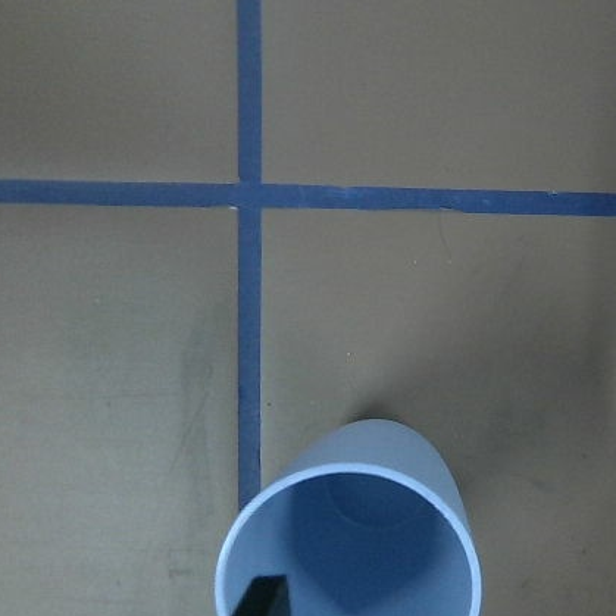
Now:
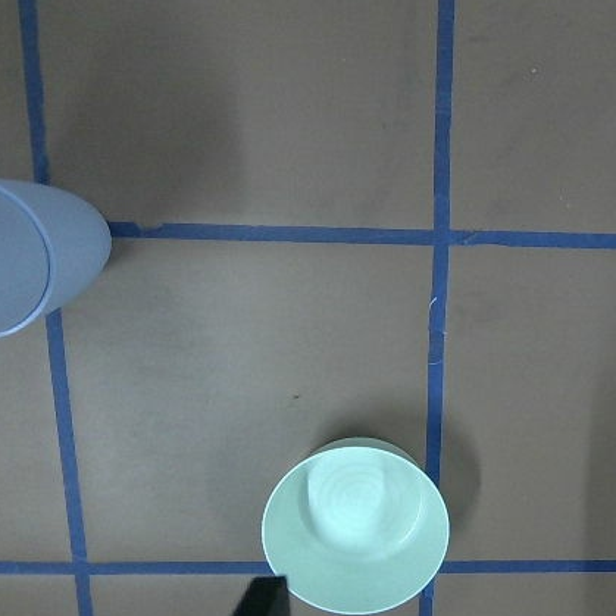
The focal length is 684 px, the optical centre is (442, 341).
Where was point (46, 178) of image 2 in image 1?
out of view
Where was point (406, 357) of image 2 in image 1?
out of view
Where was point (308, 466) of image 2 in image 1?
out of view
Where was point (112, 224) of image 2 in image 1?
out of view
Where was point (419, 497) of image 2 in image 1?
out of view
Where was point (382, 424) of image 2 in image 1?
out of view
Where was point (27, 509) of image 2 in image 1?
out of view
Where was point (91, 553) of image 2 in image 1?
out of view
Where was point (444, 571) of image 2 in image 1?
out of view
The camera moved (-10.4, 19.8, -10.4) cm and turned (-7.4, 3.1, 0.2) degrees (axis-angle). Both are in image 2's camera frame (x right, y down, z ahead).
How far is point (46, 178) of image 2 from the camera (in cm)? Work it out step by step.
Same point in image 1: out of view, so can't triangulate
Depth by eye ≈ 41.4 cm
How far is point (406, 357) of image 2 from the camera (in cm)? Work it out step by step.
Same point in image 1: out of view, so can't triangulate
Depth by eye ≈ 45.4 cm
